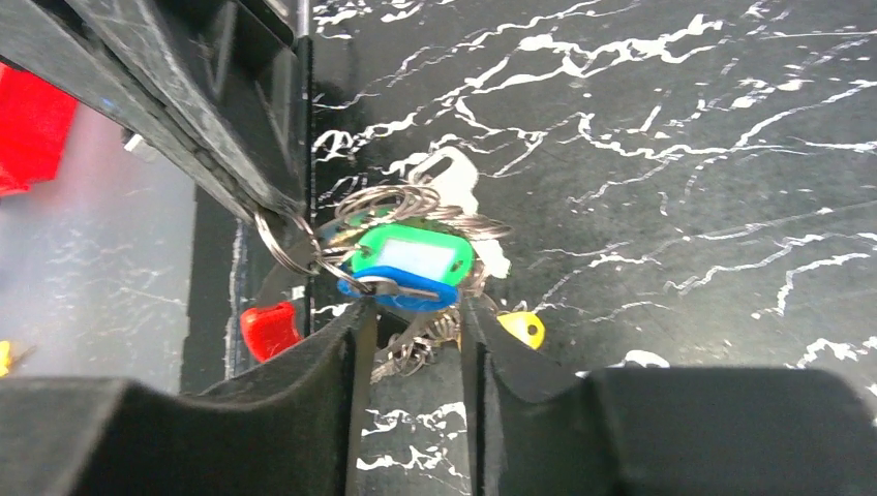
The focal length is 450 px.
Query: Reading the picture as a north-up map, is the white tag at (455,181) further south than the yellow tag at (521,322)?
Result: No.
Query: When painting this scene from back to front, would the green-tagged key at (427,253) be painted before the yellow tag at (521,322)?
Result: No.
